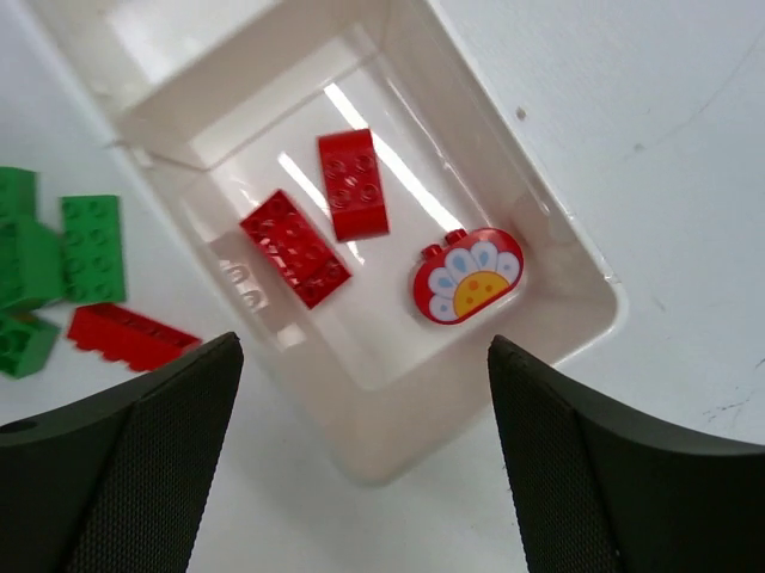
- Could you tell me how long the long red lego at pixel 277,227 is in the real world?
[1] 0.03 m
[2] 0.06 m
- [2]
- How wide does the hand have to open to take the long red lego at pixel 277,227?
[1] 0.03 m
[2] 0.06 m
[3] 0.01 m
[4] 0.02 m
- [1]
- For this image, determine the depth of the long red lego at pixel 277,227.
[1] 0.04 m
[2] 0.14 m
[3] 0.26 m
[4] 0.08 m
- [3]
